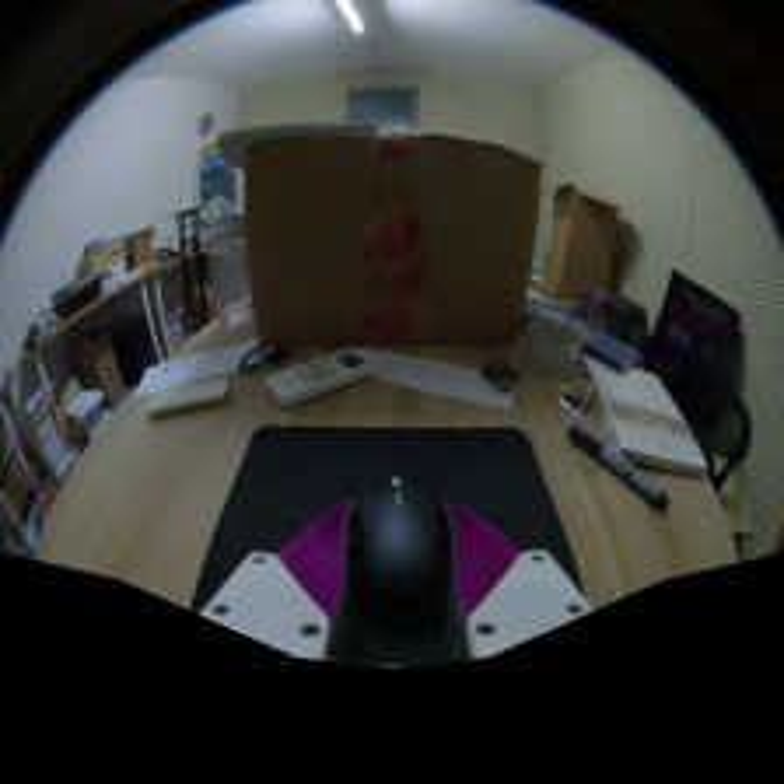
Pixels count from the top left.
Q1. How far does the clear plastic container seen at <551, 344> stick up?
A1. 47 mm

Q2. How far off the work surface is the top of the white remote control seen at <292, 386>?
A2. 16 mm

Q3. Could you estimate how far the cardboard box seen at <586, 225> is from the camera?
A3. 1428 mm

